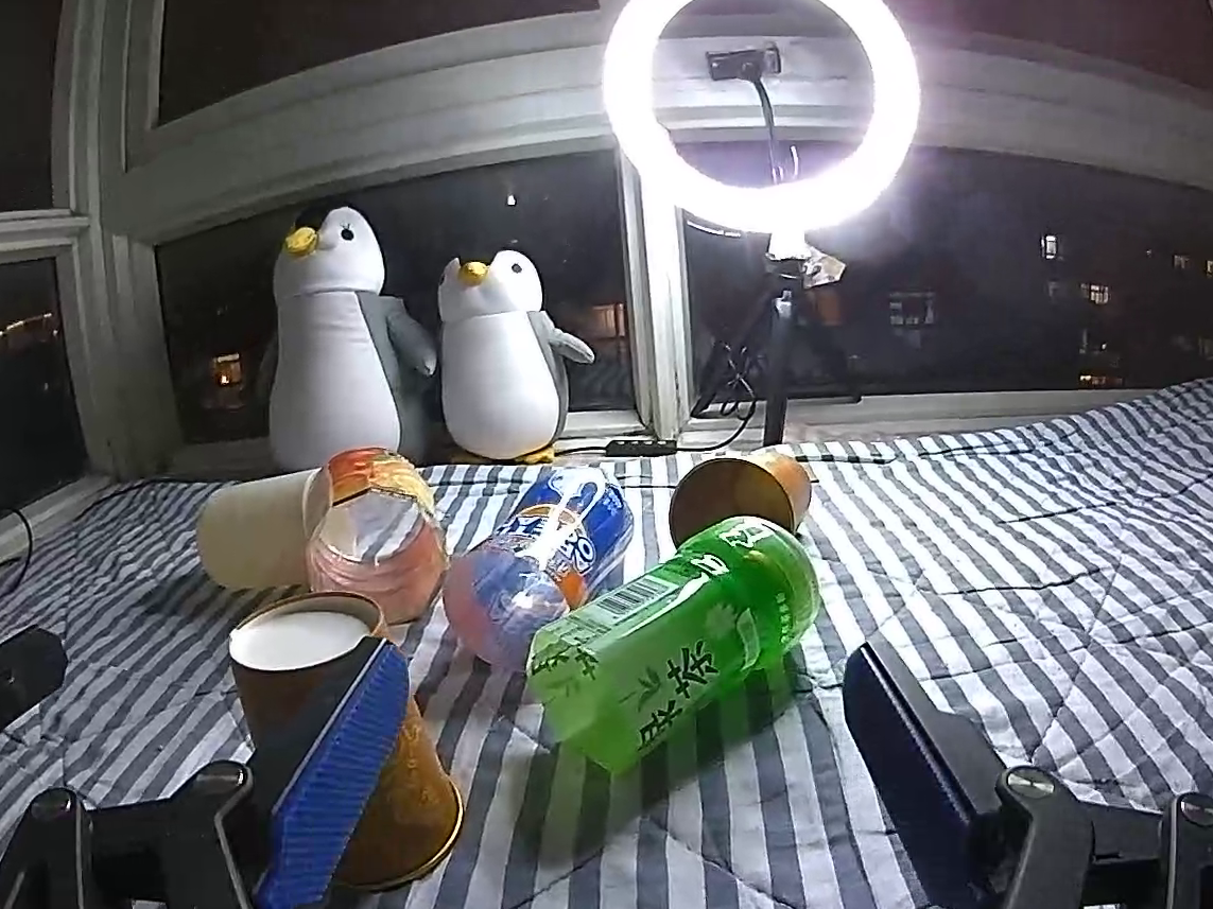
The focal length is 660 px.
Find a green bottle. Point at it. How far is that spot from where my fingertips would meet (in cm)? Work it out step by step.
Where the fingertips would meet: at (628, 650), depth ≈ 12.9 cm
Green bottle: at (683, 646), depth ≈ 22.9 cm
Forward = object depth − fingertip depth = 22.9 − 12.9 = 10.0 cm
Right of the fingertips ≈ 2.1 cm
Down from the fingertips ≈ 2.7 cm
Distance = √(forward² + right² + down²) = √(10.0² + 2.1² + 2.7²) = 10.6 cm
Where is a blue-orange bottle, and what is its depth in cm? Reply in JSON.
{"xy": [540, 561], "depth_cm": 28.3}
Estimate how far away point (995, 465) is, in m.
0.48
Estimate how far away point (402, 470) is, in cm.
37.4
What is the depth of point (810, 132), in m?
0.56
